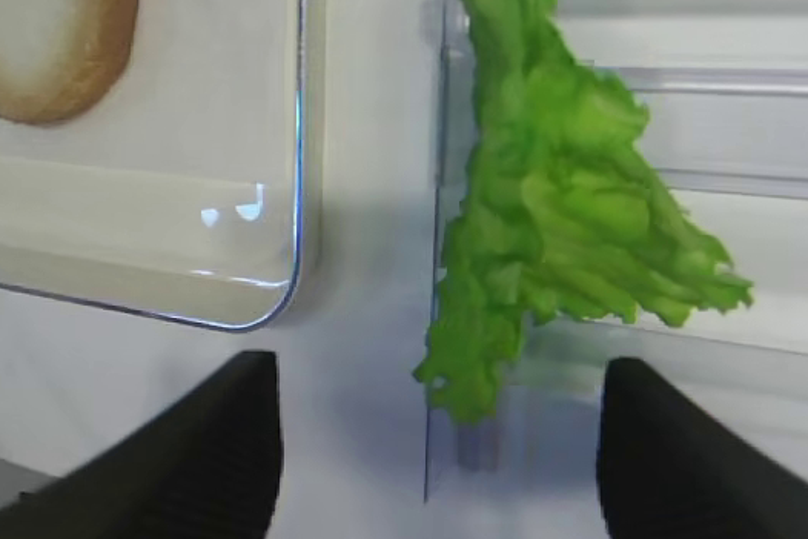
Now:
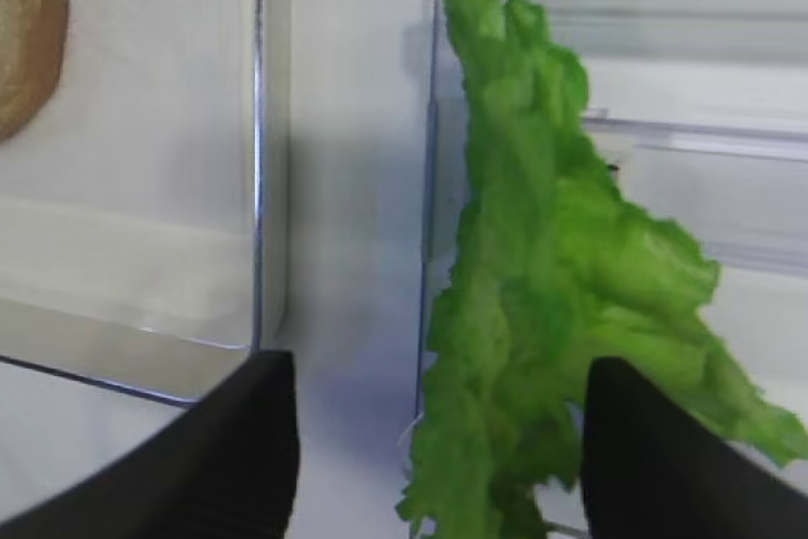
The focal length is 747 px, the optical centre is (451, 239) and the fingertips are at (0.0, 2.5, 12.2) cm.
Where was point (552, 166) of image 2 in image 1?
[528, 54]
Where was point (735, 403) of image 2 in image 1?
[673, 232]
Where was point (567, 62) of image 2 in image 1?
out of view
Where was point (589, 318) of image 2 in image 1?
[561, 186]
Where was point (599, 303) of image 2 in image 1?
[568, 166]
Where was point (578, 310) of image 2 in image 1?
[553, 178]
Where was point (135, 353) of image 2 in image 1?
[189, 293]
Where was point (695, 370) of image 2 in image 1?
[642, 220]
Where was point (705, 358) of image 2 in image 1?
[648, 197]
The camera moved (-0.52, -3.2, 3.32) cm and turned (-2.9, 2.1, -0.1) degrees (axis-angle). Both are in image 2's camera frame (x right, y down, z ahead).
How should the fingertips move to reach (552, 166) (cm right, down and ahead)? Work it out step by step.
In image 1: (528, 54)
Lens distortion: small
Corrected for the turn = (528, 54) rotated by (2.9, -2.1, 0.1) degrees = (502, 14)
Shift in y = 14 - 166 = -152 px
Pixels from centre = 14 - 239 = -225 px
Depth = (focal length * move down - pixels from centre * move ahead) / shift = (747 * (-3.2) - (-225) * 3.32) / (-152) = (-2390.4 - (-747)) / (-152) = -1643.4 / (-152) = 10.8 cm
Right of the camera = (x - centre x) * depth / focal length = (552 - 451) * 10.8 / 747 = 1.5 cm
Down from the camera = (y - centre y) * depth / focal length = (166 - 239) * 10.8 / 747 = -1.1 cm
Offset = (right, down, depth) - fingertips = (1.5, -1.1, 10.8) - (0.0, 2.5, 12.2) = (1.5, -3.6, -1.4) cm
Between the fingers? no
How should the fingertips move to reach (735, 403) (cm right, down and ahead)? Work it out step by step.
In image 1: (673, 232)
Lens distortion: small
Corrected for the turn = (673, 232) rotated by (2.9, -2.1, 0.1) degrees = (644, 195)
Shift in y = 195 - 403 = -208 px
Pixels from centre = 195 - 239 = -44 px
Depth = (focal length * move down - pixels from centre * move ahead) / shift = (747 * (-3.2) - (-44) * 3.32) / (-208) = (-2390.4 - (-146.08)) / (-208) = -2244.32 / (-208) = 10.8 cm
Right of the camera = (x - centre x) * depth / focal length = (735 - 451) * 10.8 / 747 = 4.1 cm
Down from the camera = (y - centre y) * depth / focal length = (403 - 239) * 10.8 / 747 = 2.4 cm
Offset = (right, down, depth) - fingertips = (4.1, 2.4, 10.8) - (0.0, 2.5, 12.2) = (4.1, -0.1, -1.4) cm
Between the fingers? maybe
